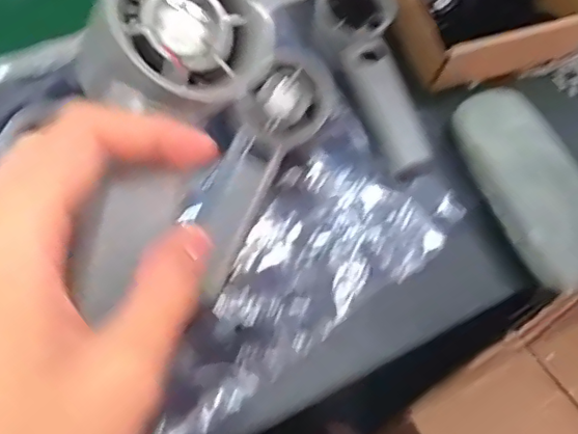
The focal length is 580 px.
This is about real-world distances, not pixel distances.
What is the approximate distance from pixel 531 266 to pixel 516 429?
18.21 inches

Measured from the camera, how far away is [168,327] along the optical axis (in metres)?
0.157

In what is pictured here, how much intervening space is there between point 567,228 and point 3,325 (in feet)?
1.227

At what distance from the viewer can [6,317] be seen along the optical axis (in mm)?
132

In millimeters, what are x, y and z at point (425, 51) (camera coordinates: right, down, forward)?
(105, -128, 445)

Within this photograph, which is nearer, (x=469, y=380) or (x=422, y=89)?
(x=422, y=89)

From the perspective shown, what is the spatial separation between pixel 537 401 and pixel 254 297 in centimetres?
58.6

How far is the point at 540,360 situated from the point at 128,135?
0.786 m

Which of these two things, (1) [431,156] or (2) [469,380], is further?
(2) [469,380]

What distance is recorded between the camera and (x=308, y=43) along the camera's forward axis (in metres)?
0.450

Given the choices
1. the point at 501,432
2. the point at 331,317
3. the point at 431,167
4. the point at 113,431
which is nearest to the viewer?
the point at 113,431

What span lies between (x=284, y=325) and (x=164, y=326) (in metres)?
0.225

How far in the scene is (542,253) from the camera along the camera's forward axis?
407mm

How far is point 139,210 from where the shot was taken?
0.186 m

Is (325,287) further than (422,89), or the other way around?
(422,89)

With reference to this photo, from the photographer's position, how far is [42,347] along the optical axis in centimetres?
13.5

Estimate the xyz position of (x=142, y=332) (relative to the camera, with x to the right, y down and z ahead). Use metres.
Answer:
(-0.039, 0.031, 0.153)

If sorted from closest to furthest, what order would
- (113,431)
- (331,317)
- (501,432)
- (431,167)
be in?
(113,431)
(331,317)
(431,167)
(501,432)

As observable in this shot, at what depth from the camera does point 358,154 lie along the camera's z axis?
0.437 meters

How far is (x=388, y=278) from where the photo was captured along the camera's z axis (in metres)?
0.396

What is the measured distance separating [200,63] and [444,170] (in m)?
0.275

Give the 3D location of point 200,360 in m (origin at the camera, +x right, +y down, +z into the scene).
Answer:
(-0.055, 0.090, 0.364)

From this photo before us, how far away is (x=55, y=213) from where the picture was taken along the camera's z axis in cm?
14.6
